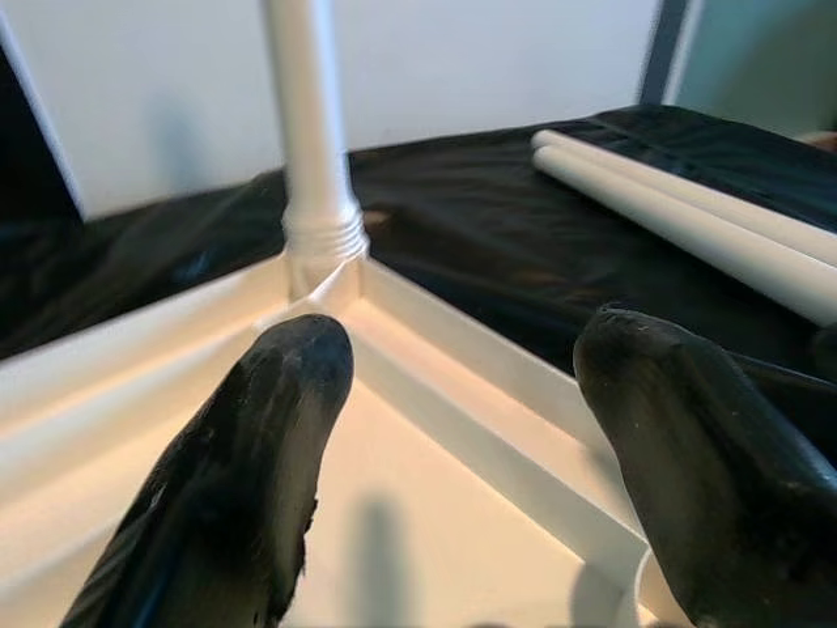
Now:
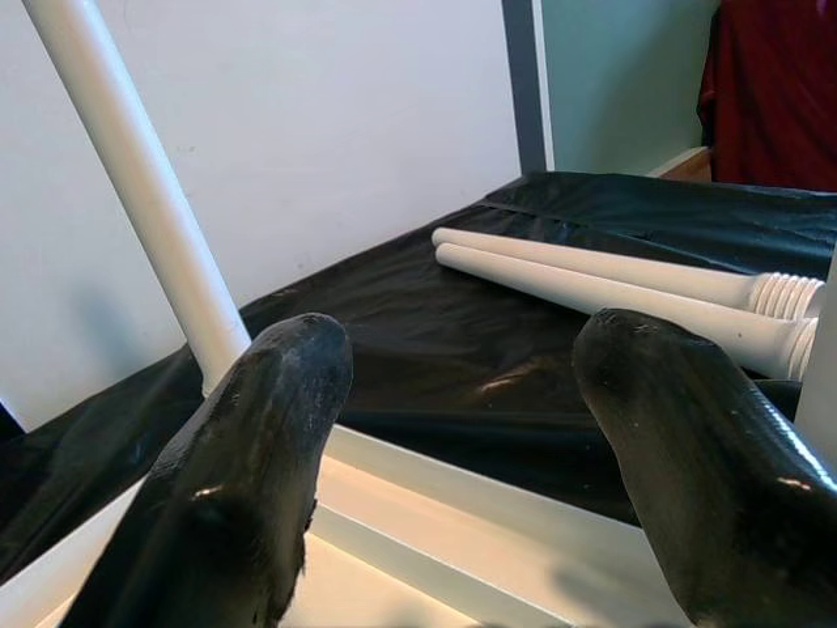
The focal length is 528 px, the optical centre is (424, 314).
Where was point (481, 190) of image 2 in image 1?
[590, 106]
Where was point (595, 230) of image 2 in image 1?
[712, 177]
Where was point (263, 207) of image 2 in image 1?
[370, 53]
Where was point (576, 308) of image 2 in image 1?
[681, 244]
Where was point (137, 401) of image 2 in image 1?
[202, 217]
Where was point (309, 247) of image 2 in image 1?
[403, 113]
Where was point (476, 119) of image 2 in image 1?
[613, 24]
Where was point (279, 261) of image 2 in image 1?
[370, 117]
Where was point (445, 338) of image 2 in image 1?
[528, 240]
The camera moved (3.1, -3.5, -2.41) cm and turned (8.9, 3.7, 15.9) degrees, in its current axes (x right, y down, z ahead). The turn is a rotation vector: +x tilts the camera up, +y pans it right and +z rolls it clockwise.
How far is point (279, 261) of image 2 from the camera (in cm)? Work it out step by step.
Same point in image 1: (370, 117)
Lens distortion: small
Without the rotation = (370, 117) rotated by (-8.9, -3.7, -15.9) degrees = (299, 229)
Parallax in y = 229 - 261 = -32 px
Pixels from centre = 229 - 314 = -85 px
Depth = (focal length * move down - pixels from centre * move ahead) / parallax = (528 * (-3.5) - (-85) * (-2.41)) / (-32) = (-1848 - 204.85) / (-32) = -2052.85 / (-32) = 64.2 cm
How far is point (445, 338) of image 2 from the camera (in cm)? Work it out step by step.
Same point in image 1: (528, 240)
Lens distortion: small
Without the rotation = (528, 240) rotated by (-8.9, -3.7, -15.9) degrees = (480, 301)
Parallax in y = 301 - 338 = -37 px
Pixels from centre = 301 - 314 = -13 px
Depth = (focal length * move down - pixels from centre * move ahead) / parallax = (528 * (-3.5) - (-13) * (-2.41)) / (-37) = (-1848 - 31.33) / (-37) = -1879.33 / (-37) = 50.8 cm
